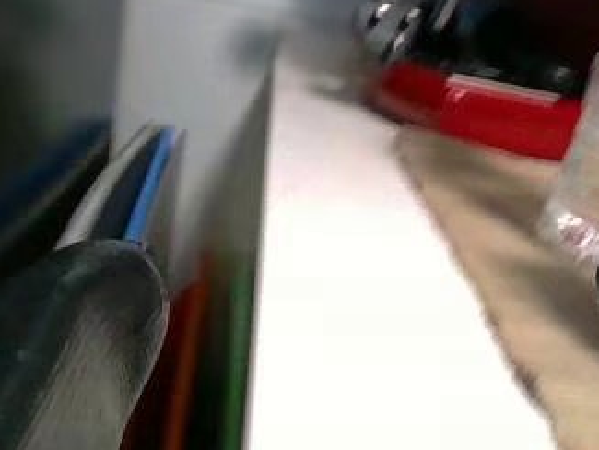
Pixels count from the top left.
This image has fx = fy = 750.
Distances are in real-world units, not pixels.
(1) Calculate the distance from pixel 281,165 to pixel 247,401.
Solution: Around 18.8 centimetres.
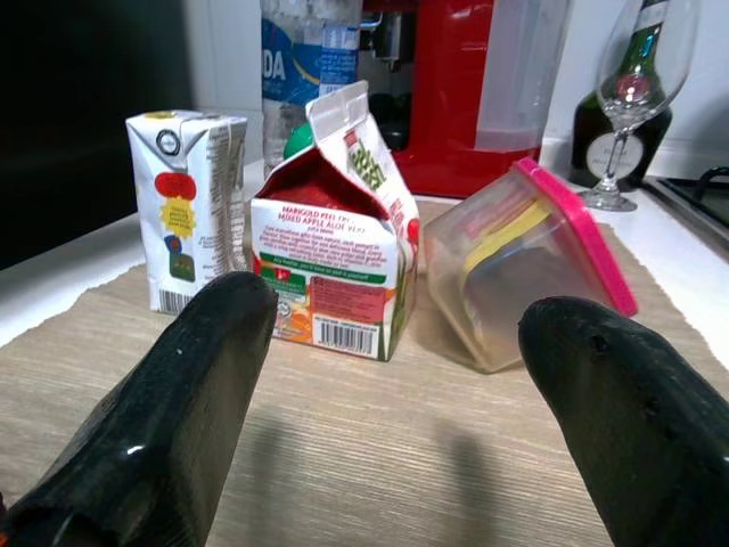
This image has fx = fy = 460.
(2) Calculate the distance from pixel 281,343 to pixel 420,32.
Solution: Around 33.9 centimetres.
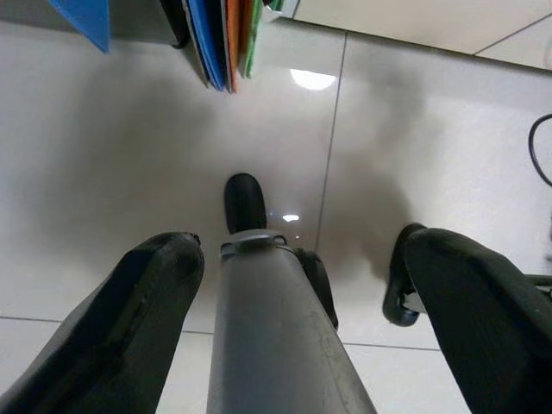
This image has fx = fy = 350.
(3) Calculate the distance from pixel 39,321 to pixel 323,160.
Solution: Around 58.4 centimetres.
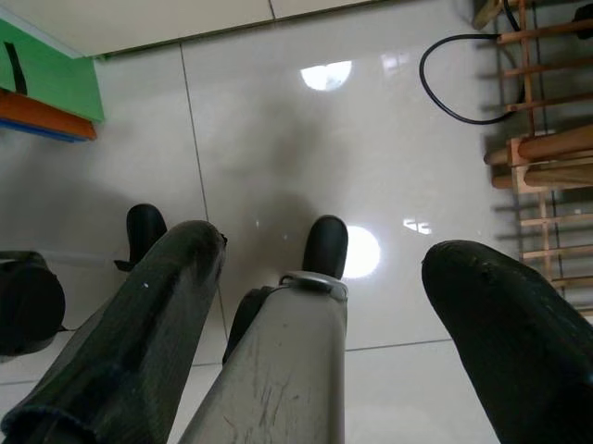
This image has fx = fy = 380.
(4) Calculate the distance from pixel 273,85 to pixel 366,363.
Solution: Around 50.8 centimetres.
